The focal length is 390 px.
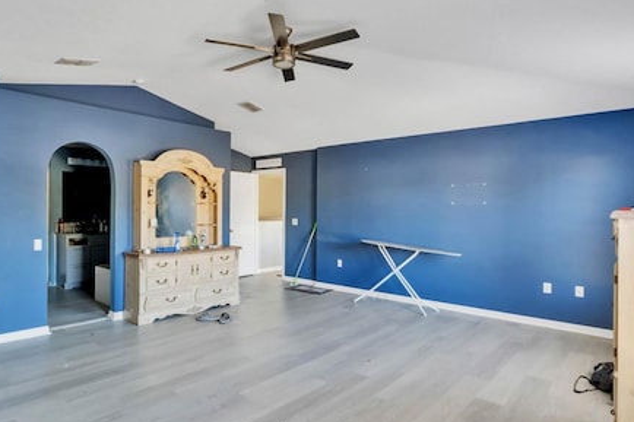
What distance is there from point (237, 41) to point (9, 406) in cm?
320

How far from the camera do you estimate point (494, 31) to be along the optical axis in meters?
2.74

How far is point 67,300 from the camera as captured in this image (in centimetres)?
494

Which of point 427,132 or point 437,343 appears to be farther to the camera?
point 427,132

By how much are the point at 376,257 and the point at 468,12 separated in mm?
3890

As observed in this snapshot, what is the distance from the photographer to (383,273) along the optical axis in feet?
19.1

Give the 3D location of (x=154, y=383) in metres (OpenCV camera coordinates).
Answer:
(-1.20, 1.26, 2.74)

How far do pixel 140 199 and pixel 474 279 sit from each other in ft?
13.6

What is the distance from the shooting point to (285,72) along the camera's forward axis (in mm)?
3158

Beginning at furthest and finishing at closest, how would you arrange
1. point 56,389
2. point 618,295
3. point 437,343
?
point 437,343
point 56,389
point 618,295

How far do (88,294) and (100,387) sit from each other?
3.28 meters

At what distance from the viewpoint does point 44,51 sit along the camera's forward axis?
2881mm

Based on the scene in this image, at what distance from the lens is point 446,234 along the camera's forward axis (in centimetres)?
533

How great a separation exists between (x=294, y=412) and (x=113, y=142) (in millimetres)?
3542

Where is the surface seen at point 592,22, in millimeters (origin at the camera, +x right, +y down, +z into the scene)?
(1517, -1059, 2464)

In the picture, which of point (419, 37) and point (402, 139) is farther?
point (402, 139)

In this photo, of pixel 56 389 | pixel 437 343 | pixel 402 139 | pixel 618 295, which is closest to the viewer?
pixel 618 295

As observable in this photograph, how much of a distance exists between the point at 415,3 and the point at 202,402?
2.84 m

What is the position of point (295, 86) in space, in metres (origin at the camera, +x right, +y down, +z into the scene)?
(-0.26, -1.37, 4.37)

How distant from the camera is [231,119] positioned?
17.9ft

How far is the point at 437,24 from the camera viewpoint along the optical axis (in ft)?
8.92

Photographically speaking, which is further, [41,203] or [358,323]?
[358,323]

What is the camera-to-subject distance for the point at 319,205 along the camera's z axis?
6556 mm
